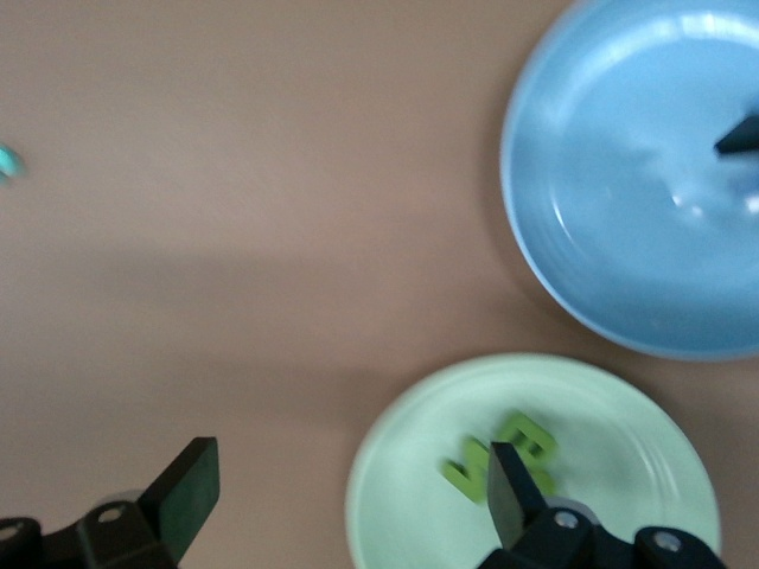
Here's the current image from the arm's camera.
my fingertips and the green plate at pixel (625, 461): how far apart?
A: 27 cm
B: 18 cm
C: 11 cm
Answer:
B
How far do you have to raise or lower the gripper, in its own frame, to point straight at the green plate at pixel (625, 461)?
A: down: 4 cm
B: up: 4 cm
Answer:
A
